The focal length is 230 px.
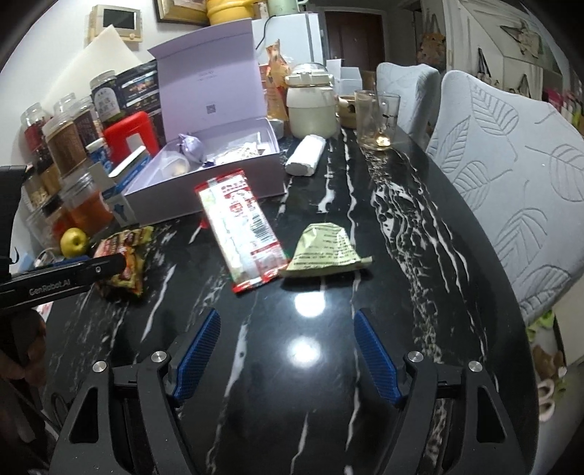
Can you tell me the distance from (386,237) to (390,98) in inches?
10.19

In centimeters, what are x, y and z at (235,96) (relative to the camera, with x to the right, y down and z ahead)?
(-10.5, -30.9, 37.1)

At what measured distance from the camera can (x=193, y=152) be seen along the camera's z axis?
36.2 centimetres

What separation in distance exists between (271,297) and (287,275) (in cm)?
2.3

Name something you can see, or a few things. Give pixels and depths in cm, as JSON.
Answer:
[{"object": "marble table", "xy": [420, 227], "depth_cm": 21.9}]

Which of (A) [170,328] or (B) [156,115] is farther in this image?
(B) [156,115]

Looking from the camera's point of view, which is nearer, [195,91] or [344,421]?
[344,421]

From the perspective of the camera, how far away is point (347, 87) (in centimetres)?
65.6

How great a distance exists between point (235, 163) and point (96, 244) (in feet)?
0.893

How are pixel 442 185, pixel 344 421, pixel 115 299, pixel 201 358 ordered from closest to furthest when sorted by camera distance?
pixel 201 358, pixel 344 421, pixel 115 299, pixel 442 185

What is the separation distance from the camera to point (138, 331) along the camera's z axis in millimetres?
166

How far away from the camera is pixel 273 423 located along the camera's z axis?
0.113m

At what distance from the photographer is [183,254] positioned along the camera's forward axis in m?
0.231

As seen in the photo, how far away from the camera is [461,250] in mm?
188

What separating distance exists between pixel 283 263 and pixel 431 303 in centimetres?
13.5

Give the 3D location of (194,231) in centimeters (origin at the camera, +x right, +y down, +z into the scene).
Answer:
(-11.3, -2.2, 25.7)

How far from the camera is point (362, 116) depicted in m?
0.336

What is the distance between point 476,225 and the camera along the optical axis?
21.1cm
